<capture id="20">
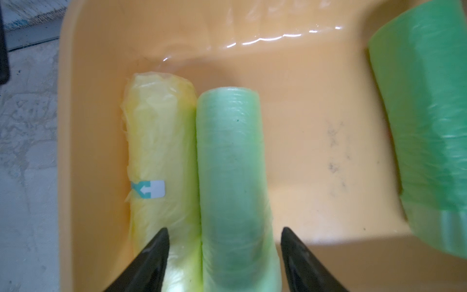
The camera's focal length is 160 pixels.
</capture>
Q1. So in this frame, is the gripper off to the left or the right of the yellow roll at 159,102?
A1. right

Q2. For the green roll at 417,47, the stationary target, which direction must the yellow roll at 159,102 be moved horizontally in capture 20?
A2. right

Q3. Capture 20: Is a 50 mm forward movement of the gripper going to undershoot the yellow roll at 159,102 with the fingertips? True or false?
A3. False.

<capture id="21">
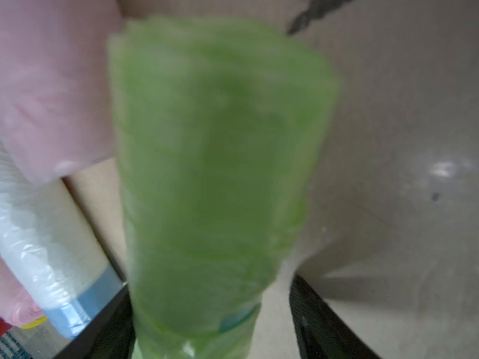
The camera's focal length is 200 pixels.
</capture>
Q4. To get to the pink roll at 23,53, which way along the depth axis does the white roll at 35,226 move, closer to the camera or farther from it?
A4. closer

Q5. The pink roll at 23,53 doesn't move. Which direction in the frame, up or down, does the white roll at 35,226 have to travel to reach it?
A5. up

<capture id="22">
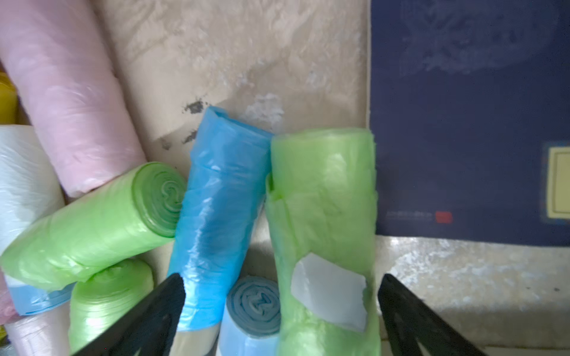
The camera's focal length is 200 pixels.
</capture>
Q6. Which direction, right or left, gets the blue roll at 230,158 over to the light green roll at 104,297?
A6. left

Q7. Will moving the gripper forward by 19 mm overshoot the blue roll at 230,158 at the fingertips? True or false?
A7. False.

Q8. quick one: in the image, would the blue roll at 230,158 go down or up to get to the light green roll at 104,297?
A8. down

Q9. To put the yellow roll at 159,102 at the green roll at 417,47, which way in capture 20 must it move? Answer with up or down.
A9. up

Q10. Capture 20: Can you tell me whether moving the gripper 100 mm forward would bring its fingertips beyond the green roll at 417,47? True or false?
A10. True.

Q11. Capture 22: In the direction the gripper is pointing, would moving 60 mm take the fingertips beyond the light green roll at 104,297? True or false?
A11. True.

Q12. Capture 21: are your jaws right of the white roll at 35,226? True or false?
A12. True.

